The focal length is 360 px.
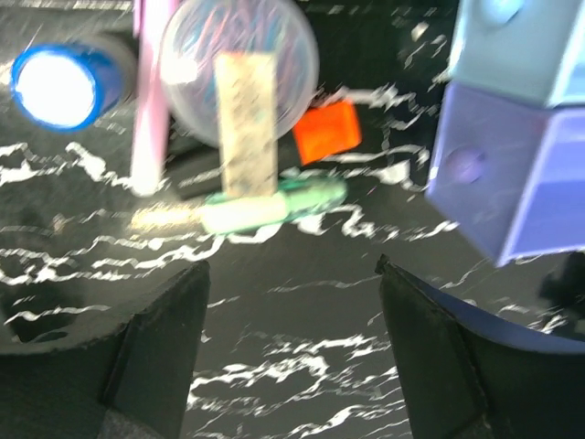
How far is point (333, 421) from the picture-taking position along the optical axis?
1.118ft

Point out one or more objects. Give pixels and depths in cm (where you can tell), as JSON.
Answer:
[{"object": "orange-capped stick", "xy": [328, 131], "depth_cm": 19.0}, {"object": "eraser", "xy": [245, 123], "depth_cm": 13.2}, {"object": "pink marker", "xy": [151, 101], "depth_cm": 16.3}, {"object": "green pen", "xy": [275, 206], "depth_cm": 20.8}, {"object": "round clear box", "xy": [199, 69]}]

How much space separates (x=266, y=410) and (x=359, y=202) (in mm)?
209

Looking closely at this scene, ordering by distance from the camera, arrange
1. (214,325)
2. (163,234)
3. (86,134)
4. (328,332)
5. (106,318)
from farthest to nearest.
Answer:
(328,332), (214,325), (163,234), (86,134), (106,318)

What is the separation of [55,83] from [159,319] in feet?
0.28

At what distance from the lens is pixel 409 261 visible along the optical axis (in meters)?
0.26

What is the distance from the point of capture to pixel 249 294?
9.91 inches

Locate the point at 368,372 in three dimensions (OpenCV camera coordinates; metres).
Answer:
(0.064, 0.132, 0.316)

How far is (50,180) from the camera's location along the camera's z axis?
193 mm

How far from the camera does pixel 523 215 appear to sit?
16.0 centimetres

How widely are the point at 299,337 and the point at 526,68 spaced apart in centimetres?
22.3

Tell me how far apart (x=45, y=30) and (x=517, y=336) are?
0.701ft

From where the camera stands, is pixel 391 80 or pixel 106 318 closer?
pixel 106 318

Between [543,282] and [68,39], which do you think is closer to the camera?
[68,39]

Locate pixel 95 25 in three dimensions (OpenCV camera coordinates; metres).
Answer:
(-0.093, -0.092, 0.164)

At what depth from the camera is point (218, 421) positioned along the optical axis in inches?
12.27

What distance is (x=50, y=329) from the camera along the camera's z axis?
0.24 m

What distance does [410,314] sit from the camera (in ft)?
0.36
